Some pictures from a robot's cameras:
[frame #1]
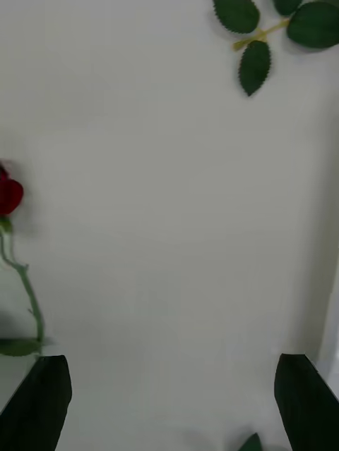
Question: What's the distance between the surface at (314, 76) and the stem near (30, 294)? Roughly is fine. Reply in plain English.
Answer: The distance separating the surface at (314, 76) and the stem near (30, 294) is roughly 16 inches.

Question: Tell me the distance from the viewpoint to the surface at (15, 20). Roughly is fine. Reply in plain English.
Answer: The camera is separated from the surface at (15, 20) by 12 inches.

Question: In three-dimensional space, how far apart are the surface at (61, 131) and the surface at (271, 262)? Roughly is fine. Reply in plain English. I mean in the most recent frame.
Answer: Straight-line distance, the surface at (61, 131) to the surface at (271, 262): 11 inches.

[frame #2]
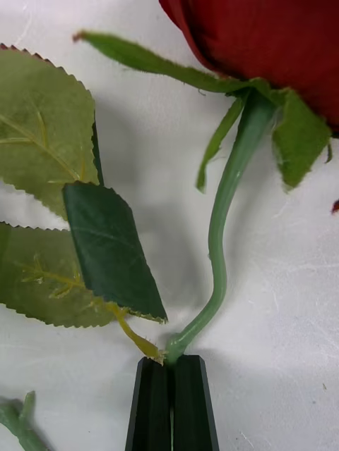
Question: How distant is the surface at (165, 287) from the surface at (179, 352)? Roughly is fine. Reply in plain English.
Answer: The distance from the surface at (179, 352) to the surface at (165, 287) is 1 inch.

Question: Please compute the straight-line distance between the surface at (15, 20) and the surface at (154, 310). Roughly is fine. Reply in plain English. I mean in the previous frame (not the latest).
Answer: Measured in 3D, the distance from the surface at (15, 20) to the surface at (154, 310) is 14 inches.

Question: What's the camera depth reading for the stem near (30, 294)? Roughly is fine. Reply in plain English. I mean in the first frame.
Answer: The distance from the camera to the stem near (30, 294) is 14 inches.

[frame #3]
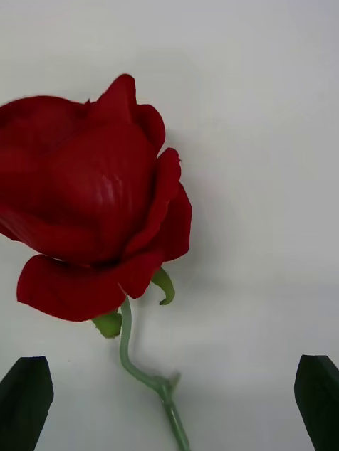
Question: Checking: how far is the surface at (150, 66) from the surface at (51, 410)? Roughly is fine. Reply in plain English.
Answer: The estimated distance from the surface at (51, 410) to the surface at (150, 66) is 7 inches.

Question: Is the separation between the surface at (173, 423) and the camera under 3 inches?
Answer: Nope

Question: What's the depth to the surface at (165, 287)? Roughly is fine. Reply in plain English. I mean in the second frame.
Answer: Measured from the camera, the surface at (165, 287) is 4 inches away.

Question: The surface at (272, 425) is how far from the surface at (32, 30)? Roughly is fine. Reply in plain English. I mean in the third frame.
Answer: The Euclidean distance from the surface at (32, 30) to the surface at (272, 425) measures 9 inches.

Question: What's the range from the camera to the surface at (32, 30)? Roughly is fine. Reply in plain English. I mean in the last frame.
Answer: The camera is separated from the surface at (32, 30) by 5 inches.

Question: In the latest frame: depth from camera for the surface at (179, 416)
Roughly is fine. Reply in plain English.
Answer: The depth of the surface at (179, 416) is 6 inches.

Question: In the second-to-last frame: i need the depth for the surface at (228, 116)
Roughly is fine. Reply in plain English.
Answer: The camera sees the surface at (228, 116) at a depth of 4 inches.

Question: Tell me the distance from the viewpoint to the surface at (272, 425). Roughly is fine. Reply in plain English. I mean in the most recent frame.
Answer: The z-distance from the camera to the surface at (272, 425) is 6 inches.

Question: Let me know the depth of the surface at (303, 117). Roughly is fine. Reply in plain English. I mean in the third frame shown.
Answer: The surface at (303, 117) lies at roughly 5 inches from the camera.

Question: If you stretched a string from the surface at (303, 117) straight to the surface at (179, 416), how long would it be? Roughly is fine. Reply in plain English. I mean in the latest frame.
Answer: The 3D distance between the surface at (303, 117) and the surface at (179, 416) comes to 7 inches.

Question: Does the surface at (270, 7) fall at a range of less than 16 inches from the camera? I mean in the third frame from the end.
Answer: Yep

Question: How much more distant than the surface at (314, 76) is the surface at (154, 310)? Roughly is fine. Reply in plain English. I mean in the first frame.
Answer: Relative to the surface at (314, 76), the surface at (154, 310) is further back by 3 inches.

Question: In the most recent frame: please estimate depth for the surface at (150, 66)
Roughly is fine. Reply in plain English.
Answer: The z-distance from the camera to the surface at (150, 66) is 5 inches.

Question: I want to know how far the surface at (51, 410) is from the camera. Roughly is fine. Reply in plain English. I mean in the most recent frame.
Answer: Measured from the camera, the surface at (51, 410) is 6 inches away.

